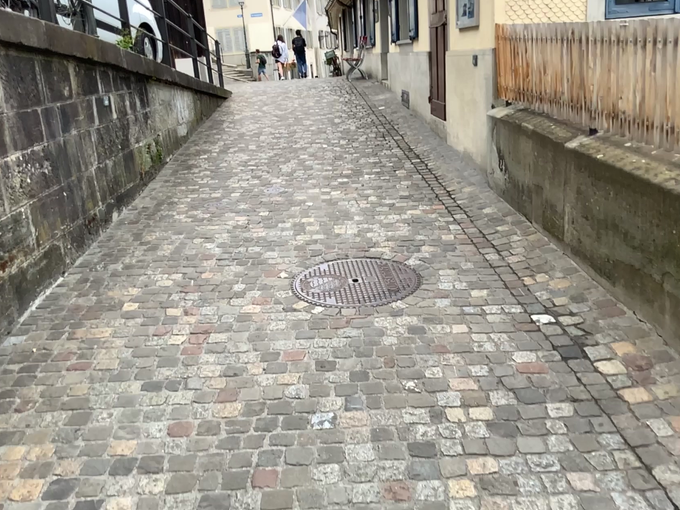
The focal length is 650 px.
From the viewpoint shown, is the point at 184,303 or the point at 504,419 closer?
the point at 504,419

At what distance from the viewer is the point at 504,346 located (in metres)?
2.93

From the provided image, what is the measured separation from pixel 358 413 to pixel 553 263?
1.84m

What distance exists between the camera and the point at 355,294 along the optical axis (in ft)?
11.7

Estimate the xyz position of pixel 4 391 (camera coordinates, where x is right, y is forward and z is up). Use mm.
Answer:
(-1429, 2752, -584)

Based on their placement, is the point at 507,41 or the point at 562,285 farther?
the point at 507,41

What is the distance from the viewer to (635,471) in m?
2.11

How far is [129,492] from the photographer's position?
2109 millimetres

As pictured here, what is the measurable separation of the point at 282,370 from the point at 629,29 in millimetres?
2232

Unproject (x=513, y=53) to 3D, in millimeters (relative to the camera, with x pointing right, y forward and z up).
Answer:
(1229, 4572, 1425)

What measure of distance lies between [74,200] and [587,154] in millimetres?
3089

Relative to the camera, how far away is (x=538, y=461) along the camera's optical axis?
2.17m

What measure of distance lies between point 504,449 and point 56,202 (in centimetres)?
291

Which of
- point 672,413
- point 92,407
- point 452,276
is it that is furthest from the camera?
point 452,276

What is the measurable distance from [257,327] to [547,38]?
248 cm

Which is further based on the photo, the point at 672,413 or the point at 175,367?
the point at 175,367

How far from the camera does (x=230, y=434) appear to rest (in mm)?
2388

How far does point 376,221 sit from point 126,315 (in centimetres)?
203

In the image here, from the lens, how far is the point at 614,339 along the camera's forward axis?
2.92 metres

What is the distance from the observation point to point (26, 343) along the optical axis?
320 cm

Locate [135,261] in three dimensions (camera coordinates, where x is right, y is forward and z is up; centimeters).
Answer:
(-135, 427, -4)

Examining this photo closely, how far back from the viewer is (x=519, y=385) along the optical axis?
2615 millimetres

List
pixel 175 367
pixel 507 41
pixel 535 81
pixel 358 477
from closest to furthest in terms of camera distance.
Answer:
pixel 358 477 → pixel 175 367 → pixel 535 81 → pixel 507 41
